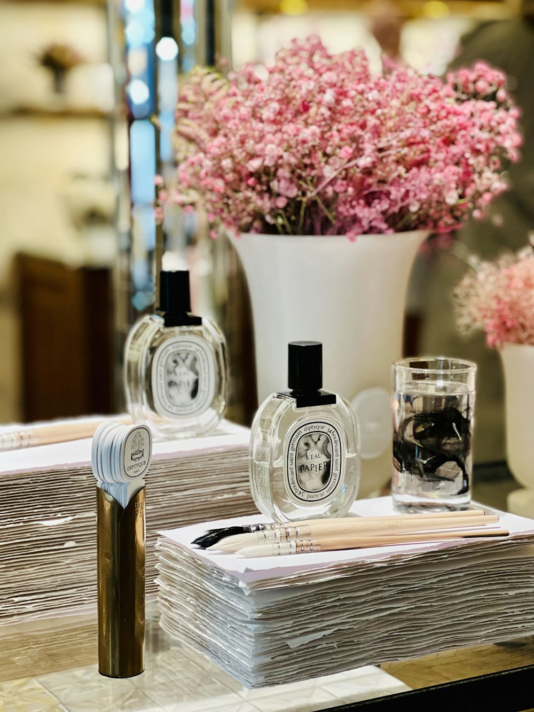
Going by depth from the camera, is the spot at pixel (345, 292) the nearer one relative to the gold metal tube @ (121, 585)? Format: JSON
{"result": false}
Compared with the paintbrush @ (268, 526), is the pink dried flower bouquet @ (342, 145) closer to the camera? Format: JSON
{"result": false}
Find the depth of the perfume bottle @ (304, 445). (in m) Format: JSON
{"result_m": 1.165}
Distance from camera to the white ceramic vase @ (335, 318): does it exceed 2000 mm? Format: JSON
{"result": false}
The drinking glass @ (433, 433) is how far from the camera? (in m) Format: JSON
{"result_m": 1.220}
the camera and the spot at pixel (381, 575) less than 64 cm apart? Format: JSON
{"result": false}
